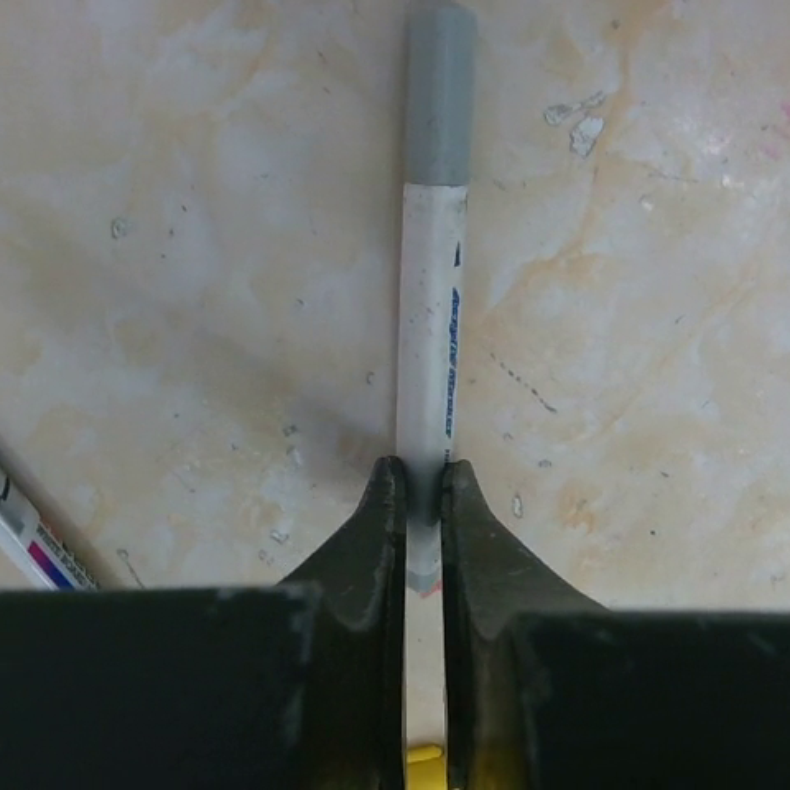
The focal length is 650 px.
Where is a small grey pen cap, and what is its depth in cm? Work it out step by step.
Location: (441, 32)
Edges: (406, 93), (470, 95)
Size in pixels = √((470 - 406)² + (95 - 93)²) = 64 px
Real size ≈ 1.2 cm
Distance from the camera = focal length × real size / size in pixels = 650 × 1.2 / 64 = 12.2 cm
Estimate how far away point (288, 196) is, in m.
0.13
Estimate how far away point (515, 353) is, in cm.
14.5
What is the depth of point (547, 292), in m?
0.14
